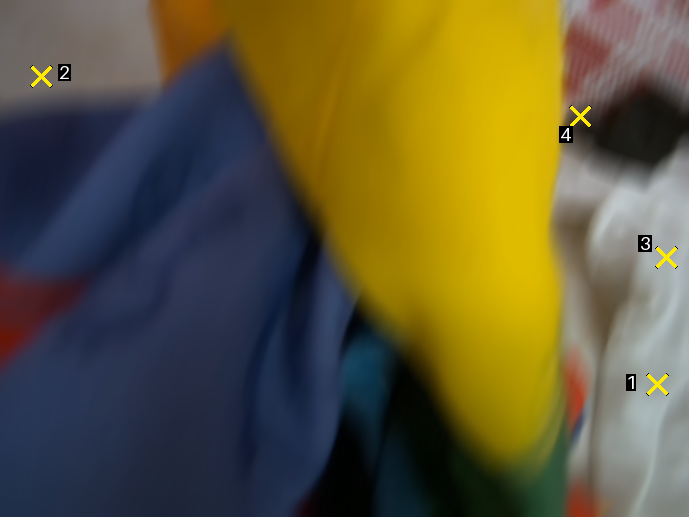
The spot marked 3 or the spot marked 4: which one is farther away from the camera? the spot marked 4
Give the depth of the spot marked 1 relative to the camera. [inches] 7.0 inches
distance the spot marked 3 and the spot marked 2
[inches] 16.5 inches
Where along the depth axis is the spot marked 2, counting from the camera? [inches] 7.5 inches
